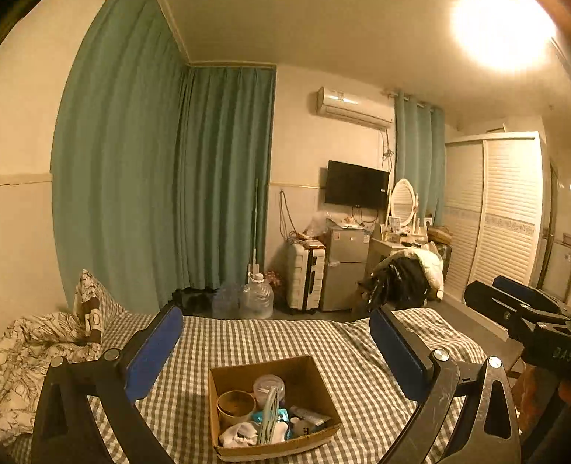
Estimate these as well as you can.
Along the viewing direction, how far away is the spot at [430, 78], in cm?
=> 158.5 cm.
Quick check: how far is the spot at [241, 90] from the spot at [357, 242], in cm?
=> 189.2 cm.
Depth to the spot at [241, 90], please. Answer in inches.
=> 77.6 in.
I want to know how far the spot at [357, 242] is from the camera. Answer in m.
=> 1.985 m.
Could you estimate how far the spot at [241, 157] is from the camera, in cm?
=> 211.8 cm.
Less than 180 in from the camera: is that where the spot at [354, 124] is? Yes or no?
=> Yes.
